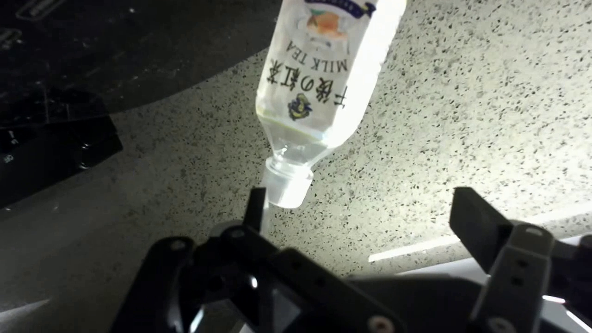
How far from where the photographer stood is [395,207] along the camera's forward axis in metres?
0.364

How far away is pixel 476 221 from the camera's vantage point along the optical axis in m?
0.138

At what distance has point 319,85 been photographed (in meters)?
0.174

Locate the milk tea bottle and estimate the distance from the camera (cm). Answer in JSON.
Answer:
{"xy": [319, 69], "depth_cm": 17.2}

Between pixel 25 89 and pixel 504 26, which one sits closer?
pixel 25 89

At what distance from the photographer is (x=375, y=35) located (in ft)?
0.545

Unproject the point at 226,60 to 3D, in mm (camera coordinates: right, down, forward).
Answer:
(-65, -98, 311)

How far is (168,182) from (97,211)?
0.441 feet

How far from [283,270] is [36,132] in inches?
12.87

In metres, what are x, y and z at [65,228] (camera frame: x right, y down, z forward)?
(-0.350, 0.092, 0.510)

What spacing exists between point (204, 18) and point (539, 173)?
1.049 feet

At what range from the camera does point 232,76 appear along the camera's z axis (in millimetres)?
375

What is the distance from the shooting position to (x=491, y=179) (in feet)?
1.089

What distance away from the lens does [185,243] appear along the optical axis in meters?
0.107

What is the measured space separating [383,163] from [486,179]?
0.099m

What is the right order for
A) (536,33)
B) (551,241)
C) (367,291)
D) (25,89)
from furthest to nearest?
(536,33), (25,89), (551,241), (367,291)

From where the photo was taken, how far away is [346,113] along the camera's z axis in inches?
7.01

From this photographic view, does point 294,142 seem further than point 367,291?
Yes
